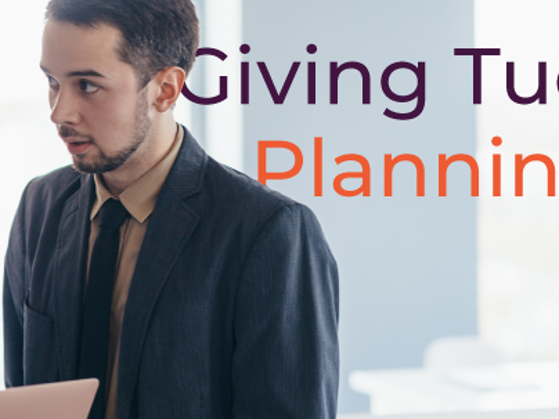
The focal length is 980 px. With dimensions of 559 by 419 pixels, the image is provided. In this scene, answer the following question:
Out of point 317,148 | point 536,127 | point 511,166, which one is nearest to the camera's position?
point 317,148

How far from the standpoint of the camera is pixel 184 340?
4.60 ft

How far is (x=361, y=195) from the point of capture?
13.1ft

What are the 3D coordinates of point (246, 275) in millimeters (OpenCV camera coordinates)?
(-47, 94, 1396)

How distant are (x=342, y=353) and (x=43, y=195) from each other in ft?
8.37

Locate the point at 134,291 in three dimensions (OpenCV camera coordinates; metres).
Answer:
(-0.21, 0.12, 1.42)

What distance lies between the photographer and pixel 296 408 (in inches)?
55.6

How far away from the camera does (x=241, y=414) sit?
1418mm

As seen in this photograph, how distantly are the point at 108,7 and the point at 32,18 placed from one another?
2661 millimetres

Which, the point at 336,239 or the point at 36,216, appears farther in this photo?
the point at 336,239

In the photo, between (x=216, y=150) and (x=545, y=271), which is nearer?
(x=216, y=150)

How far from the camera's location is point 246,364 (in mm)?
1415

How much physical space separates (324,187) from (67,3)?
2547mm

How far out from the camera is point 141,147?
1474 mm

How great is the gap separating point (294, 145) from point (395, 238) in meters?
0.58

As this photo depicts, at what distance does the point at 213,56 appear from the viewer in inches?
154

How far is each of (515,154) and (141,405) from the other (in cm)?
303

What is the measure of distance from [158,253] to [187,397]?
21cm

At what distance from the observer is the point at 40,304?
155 centimetres

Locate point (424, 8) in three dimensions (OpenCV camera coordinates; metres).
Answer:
(0.57, -0.80, 4.01)

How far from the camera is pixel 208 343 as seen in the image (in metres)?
1.42

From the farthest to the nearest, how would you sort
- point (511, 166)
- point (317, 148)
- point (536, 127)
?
point (536, 127) → point (511, 166) → point (317, 148)

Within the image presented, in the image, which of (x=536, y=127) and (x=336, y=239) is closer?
(x=336, y=239)
